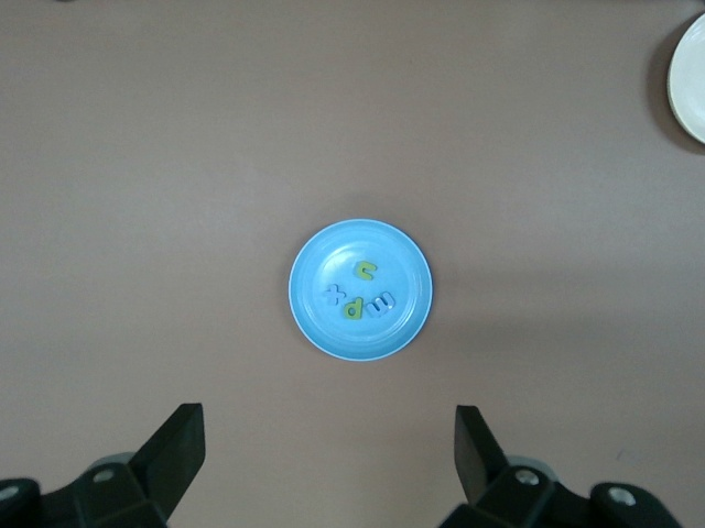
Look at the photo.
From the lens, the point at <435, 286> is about 621 millimetres away.
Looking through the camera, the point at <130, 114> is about 604 millimetres away.
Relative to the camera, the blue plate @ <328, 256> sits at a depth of 611 millimetres.
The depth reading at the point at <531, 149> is 608 millimetres.
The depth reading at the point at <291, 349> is 628 millimetres.
